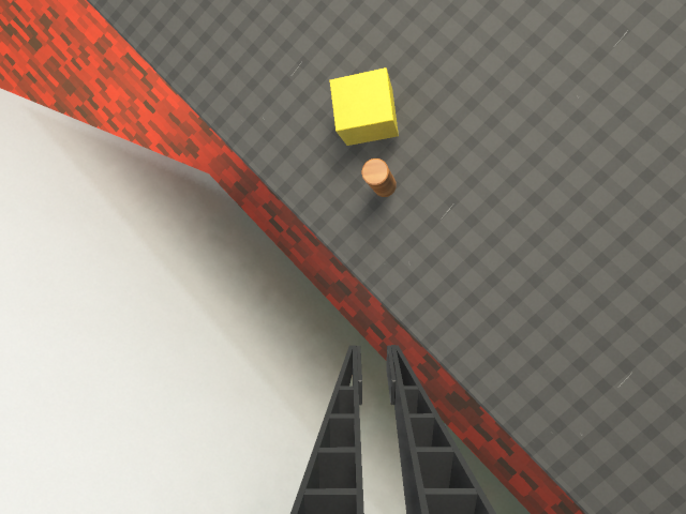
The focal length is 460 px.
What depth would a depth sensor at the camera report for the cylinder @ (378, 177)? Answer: 12.4in.
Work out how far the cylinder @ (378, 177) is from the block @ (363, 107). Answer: 2.2in.
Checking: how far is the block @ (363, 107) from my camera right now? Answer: 13.1in.
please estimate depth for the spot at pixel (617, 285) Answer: 13.0in.
